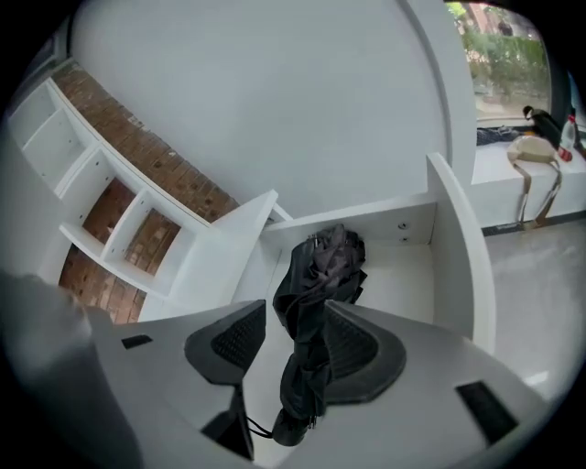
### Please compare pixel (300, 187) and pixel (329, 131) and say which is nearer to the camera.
pixel (329, 131)

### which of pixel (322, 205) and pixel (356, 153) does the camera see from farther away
pixel (322, 205)

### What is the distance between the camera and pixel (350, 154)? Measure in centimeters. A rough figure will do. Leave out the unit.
41

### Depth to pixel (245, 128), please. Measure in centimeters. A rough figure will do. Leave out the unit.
41

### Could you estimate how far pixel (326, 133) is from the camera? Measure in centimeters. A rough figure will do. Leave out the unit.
37

